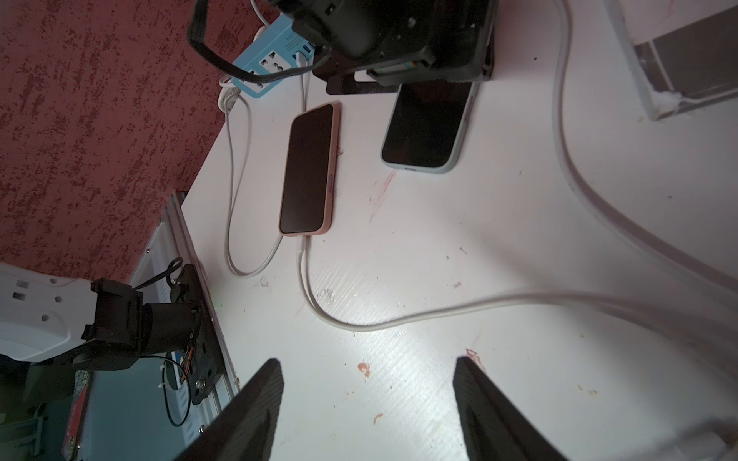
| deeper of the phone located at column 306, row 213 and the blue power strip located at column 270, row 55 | The blue power strip |
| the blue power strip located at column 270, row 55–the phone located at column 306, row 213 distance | 23.4 centimeters |
